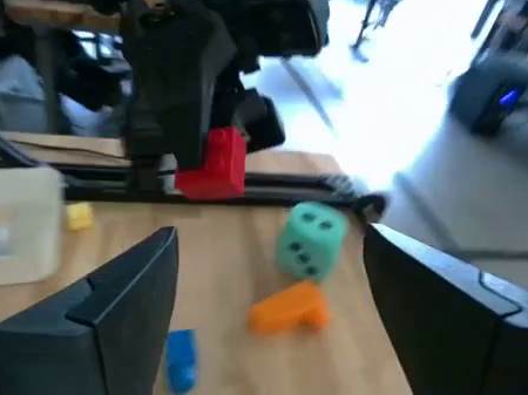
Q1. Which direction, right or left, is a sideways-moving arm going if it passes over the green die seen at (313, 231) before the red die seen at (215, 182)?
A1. Left.

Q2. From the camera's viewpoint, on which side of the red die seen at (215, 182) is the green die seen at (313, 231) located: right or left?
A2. Right.

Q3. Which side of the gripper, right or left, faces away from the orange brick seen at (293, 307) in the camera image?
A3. Left.

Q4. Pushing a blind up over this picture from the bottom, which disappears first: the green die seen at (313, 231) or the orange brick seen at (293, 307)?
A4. The orange brick.

